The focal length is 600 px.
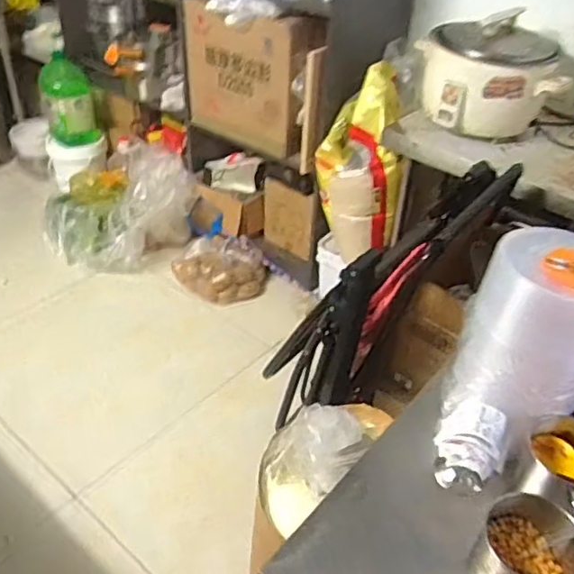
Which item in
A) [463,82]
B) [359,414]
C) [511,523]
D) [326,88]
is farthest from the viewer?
[326,88]

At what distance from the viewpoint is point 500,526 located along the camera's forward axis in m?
0.703

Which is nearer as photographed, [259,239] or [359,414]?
[359,414]

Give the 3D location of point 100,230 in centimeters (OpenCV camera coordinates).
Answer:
(-72.7, -22.0, 236.6)

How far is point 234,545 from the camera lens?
144.5 cm

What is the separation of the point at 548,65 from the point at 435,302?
0.779m

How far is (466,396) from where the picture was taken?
0.837 meters

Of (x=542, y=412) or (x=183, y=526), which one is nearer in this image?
(x=542, y=412)

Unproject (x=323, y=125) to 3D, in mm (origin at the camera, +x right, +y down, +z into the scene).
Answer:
(120, -522, 1964)

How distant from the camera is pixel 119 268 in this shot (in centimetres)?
235.3

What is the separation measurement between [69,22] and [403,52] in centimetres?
144.7

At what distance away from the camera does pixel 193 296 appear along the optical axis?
2.278m

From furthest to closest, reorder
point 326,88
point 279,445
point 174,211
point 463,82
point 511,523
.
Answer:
point 174,211 → point 326,88 → point 463,82 → point 279,445 → point 511,523

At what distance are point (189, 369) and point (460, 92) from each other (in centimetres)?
121.3

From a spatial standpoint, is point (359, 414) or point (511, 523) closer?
point (511, 523)

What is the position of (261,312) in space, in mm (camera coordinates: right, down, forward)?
(-94, 95, 2249)

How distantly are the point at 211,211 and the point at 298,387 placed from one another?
113.1 cm

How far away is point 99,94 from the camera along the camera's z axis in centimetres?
265.8

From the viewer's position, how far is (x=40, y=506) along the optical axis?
1592mm

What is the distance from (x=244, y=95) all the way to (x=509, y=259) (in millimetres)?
1583

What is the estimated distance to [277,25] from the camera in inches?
75.53

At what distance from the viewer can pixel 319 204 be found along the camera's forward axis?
207.5 centimetres

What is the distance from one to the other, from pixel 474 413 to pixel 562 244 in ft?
0.799
